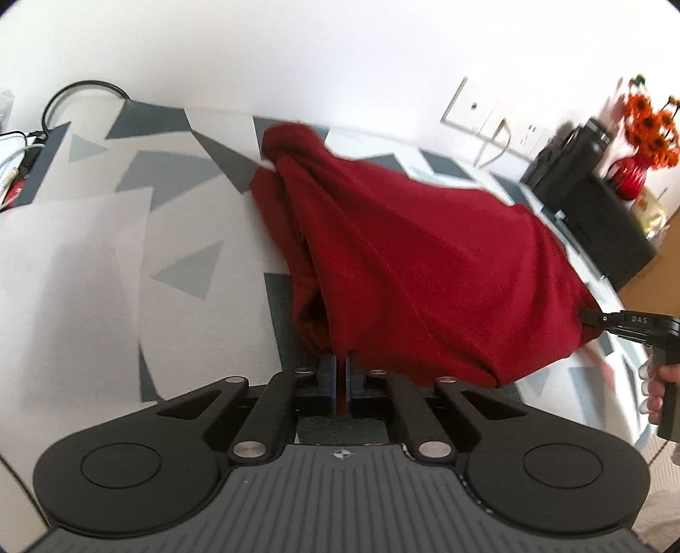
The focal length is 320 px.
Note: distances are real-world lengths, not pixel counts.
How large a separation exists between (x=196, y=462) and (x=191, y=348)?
0.133 m

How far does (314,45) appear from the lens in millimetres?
309

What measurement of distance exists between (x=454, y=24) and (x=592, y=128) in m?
0.385

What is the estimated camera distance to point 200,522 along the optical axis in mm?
38

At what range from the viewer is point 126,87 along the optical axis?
0.870ft

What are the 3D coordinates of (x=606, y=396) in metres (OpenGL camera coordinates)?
(0.346, -0.147, -0.291)

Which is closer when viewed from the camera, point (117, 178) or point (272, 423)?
point (272, 423)

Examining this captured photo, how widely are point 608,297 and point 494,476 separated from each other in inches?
26.48

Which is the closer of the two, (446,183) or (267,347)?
(267,347)

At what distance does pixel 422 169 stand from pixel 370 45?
19.3 centimetres

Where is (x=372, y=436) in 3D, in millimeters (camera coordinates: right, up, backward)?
(18, -91, -175)

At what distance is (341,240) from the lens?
0.205m

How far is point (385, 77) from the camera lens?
368 millimetres

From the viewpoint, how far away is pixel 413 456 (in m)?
0.058

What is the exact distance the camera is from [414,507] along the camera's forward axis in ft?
0.144

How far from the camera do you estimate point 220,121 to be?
0.329 m

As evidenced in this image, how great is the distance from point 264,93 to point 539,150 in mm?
560

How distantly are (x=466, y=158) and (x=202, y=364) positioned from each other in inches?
21.67

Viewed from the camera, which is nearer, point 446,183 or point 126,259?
point 126,259

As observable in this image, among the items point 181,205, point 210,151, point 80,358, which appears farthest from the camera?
point 210,151

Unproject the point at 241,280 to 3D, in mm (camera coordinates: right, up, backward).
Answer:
(-70, 3, -212)

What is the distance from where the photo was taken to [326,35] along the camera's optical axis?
300mm

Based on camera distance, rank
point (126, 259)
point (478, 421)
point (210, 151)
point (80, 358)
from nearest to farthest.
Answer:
point (478, 421) < point (80, 358) < point (126, 259) < point (210, 151)
